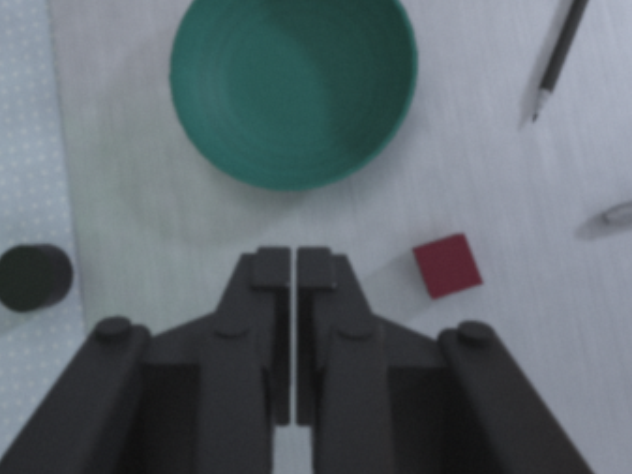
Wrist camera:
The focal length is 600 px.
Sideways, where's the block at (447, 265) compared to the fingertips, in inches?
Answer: It's 3.4 inches to the right.
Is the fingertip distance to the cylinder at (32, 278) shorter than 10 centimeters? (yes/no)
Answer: no
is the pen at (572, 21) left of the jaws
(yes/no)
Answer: no
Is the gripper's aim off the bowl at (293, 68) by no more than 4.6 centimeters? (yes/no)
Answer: yes
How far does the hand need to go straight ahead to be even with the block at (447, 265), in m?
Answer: About 0.212 meters along the axis.
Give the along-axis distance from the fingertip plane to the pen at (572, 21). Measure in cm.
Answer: 27.0 centimeters from the fingertips.
